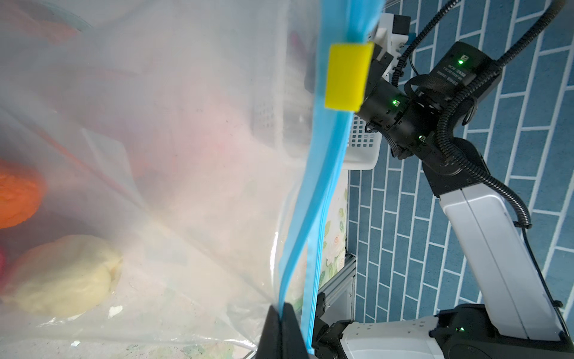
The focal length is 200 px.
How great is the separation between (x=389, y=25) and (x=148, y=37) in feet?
1.054

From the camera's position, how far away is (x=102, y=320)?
0.814ft

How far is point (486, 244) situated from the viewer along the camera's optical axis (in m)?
0.246

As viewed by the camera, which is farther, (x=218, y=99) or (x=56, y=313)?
(x=218, y=99)

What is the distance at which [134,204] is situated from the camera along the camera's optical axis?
0.253 metres

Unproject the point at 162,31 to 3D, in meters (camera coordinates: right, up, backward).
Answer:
(-0.143, 0.189, -0.247)

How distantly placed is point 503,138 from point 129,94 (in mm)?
687

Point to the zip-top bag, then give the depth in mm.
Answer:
[186, 156], 288 mm

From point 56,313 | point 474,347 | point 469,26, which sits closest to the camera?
point 56,313

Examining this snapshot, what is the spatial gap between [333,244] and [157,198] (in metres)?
0.510

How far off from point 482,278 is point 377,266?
0.480 m

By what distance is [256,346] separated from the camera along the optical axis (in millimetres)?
441

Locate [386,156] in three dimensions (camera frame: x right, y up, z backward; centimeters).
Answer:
(32.7, 11.3, -61.2)

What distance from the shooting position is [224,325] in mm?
378

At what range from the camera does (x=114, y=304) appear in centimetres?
25.5

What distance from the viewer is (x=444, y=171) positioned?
0.831 feet

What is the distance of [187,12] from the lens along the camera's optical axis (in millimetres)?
263

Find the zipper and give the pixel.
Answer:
(323, 173)

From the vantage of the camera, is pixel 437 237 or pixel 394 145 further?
pixel 437 237
